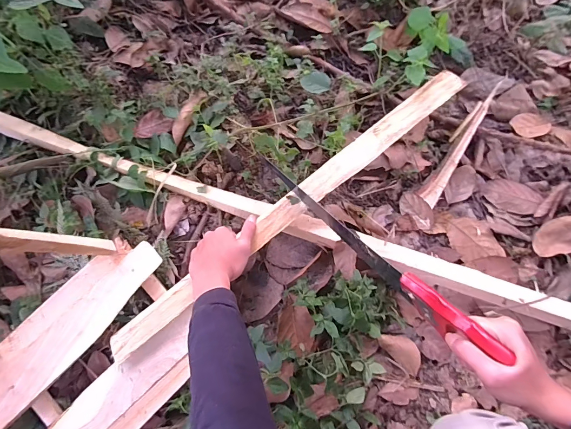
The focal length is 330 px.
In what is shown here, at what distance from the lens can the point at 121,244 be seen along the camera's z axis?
57.2 cm

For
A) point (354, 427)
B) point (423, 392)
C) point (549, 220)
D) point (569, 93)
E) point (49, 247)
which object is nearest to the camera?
point (49, 247)

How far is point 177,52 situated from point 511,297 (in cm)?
80.4

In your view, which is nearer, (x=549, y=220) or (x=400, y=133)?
(x=400, y=133)

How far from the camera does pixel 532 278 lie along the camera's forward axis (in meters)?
0.617

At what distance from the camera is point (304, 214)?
1.964ft

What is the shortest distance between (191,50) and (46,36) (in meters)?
0.267

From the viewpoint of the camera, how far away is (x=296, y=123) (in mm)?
674

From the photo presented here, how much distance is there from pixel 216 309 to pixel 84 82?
50.9 cm

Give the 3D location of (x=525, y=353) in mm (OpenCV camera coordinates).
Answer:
(242, 140, 337)

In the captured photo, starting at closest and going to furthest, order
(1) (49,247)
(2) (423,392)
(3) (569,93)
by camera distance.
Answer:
(1) (49,247), (2) (423,392), (3) (569,93)

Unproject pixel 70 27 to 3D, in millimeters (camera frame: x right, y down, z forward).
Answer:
(-458, -397, 711)

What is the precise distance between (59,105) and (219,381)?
0.600 meters

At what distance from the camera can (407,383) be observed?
582mm

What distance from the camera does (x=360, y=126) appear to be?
702 millimetres

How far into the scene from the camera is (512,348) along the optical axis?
346mm

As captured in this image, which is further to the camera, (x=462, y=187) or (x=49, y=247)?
(x=462, y=187)

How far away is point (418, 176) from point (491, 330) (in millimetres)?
392

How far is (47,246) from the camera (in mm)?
414

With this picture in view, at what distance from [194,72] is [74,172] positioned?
0.983 feet

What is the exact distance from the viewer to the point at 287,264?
2.006 feet

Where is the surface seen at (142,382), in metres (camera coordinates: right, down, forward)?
(-0.227, 0.266, 0.529)

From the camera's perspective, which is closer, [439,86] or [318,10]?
[439,86]
